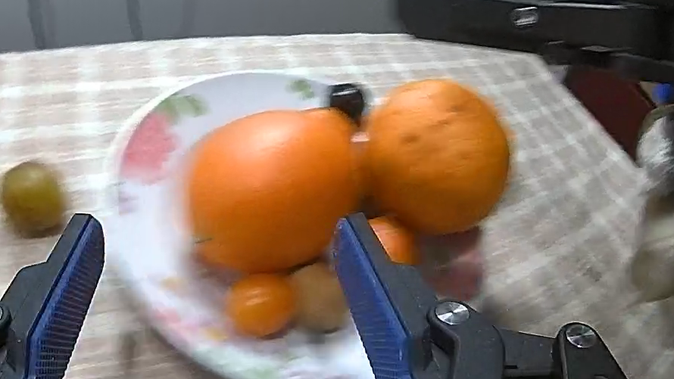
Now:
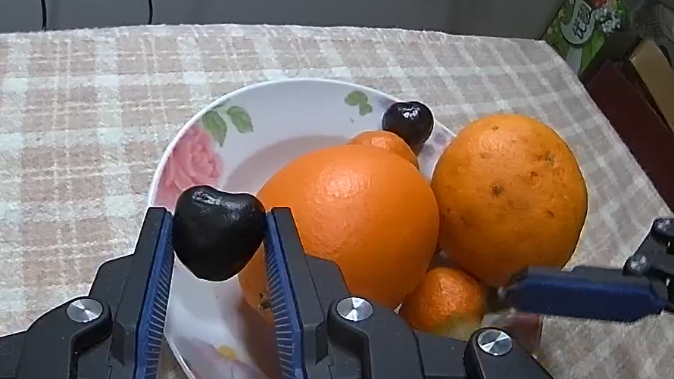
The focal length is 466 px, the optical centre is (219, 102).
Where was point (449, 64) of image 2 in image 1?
[407, 60]
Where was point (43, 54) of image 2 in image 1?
[33, 69]
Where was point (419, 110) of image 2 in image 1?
[356, 89]
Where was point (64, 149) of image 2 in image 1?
[50, 140]
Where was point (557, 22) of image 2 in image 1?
hidden
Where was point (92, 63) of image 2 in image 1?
[75, 74]
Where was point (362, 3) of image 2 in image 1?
[337, 18]
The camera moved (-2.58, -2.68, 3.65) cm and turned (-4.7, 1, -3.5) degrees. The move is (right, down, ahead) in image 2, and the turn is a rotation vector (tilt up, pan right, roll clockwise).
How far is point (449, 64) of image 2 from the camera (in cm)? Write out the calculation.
Match in image 1: (407, 60)
Lens distortion: too large to triangulate
Estimated depth ≈ 33.2 cm
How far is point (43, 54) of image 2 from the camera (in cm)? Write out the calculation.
Match in image 1: (33, 69)
Lens distortion: too large to triangulate
Estimated depth ≈ 24.3 cm
